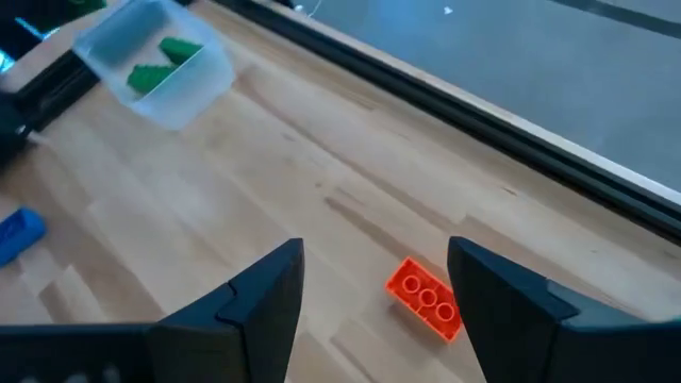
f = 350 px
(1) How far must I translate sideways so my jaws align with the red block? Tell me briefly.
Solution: Something like 5.2 centimeters to the right.
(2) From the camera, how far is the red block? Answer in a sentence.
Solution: The depth is 27.5 centimeters.
